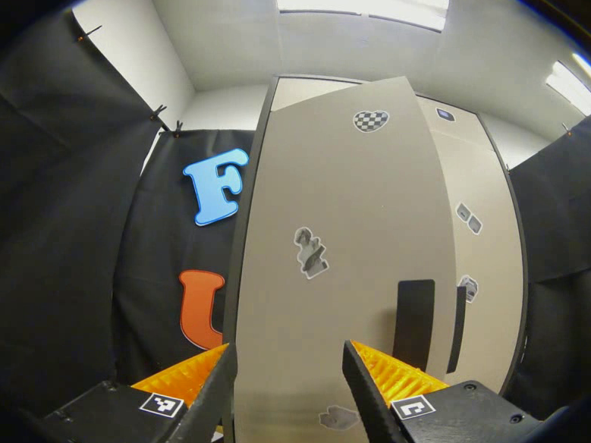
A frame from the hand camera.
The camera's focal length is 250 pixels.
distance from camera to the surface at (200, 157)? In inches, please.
34 inches
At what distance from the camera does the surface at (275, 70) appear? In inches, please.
57 inches
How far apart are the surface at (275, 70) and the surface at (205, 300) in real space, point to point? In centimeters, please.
171 centimeters
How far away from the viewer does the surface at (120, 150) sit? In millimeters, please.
610 millimeters
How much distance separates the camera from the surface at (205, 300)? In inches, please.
26 inches
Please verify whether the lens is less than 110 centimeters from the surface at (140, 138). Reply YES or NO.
YES
